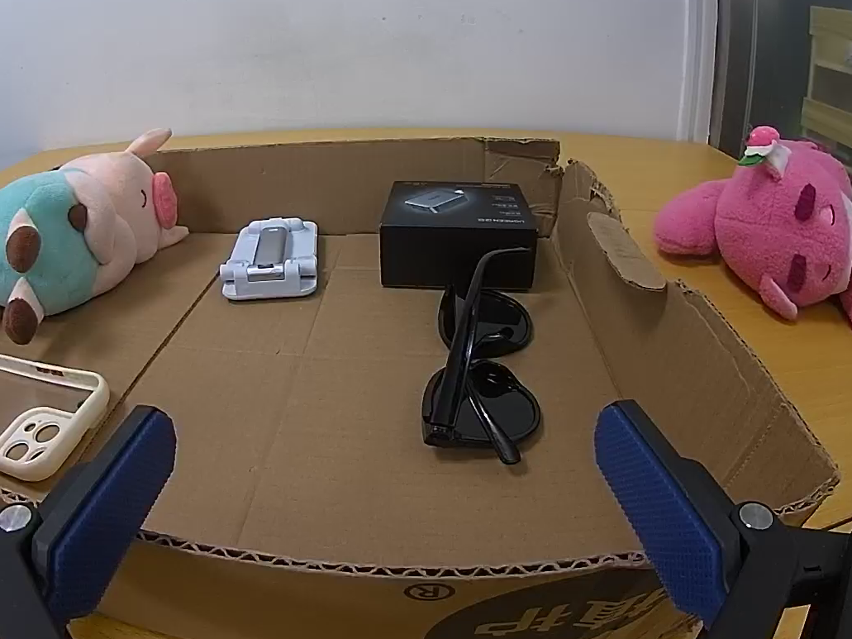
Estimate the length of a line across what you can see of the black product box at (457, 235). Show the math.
Real size ≈ 9.7 cm
Endpoints: (379, 234), (535, 237)
Size in the image = √((535 − 379)² + (237 − 234)²) = 156 px
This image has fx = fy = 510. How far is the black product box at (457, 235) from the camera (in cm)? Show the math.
Depth = focal length × real size ÷ size in the image = 510 × 9.7 ÷ 156 = 31.7 cm
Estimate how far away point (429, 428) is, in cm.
20.4
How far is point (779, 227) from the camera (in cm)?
27.1
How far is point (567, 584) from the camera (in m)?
0.081
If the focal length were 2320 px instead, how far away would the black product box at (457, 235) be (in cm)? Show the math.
Depth = focal length × real size ÷ size in the image = 2320 × 9.7 ÷ 156 = 144.3 cm
